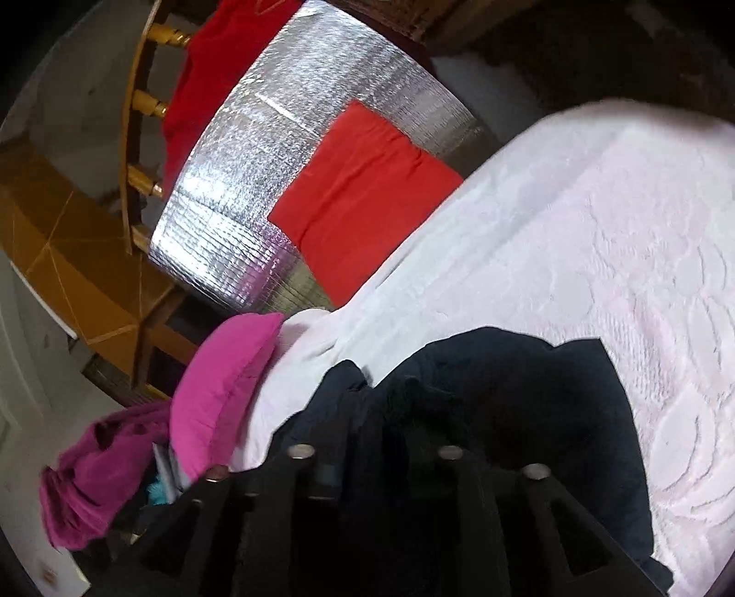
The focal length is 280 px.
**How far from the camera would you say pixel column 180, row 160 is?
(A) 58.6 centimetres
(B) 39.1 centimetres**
(A)

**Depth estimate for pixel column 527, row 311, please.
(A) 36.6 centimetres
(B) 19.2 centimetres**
(B)

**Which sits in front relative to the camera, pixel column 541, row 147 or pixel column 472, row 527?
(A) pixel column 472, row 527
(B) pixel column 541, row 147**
(A)

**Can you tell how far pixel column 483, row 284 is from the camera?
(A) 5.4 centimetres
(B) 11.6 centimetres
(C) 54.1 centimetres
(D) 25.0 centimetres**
(D)

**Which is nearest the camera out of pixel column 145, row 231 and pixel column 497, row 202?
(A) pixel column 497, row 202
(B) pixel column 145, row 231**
(A)

